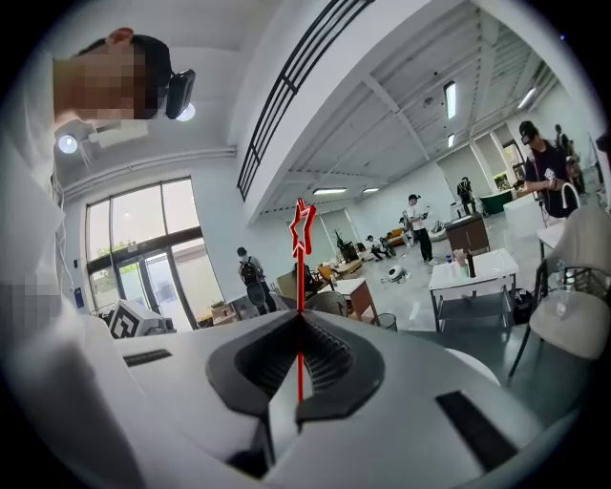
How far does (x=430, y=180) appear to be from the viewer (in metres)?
4.052

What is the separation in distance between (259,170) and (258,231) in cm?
198.7

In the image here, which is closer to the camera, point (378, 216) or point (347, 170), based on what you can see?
point (347, 170)

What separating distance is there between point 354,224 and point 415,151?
374.4cm

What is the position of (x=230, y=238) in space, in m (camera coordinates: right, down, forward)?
(-2.004, -0.027, 3.649)

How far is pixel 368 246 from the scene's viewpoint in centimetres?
592.4

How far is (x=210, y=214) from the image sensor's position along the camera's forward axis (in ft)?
11.506

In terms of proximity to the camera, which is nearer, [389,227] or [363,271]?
[363,271]

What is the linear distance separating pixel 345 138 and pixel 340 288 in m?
2.490

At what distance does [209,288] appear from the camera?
3.210 m

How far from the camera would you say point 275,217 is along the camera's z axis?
4499mm

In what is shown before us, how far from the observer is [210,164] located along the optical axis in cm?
374.4

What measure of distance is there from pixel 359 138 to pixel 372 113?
59.7cm

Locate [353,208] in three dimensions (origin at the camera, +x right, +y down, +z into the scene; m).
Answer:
(2.220, -1.379, 6.182)

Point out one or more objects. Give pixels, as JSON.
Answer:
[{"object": "star stick", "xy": [302, 230]}]

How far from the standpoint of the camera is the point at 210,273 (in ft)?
10.942

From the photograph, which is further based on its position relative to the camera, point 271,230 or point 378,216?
point 378,216

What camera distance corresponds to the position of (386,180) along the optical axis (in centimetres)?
507.2
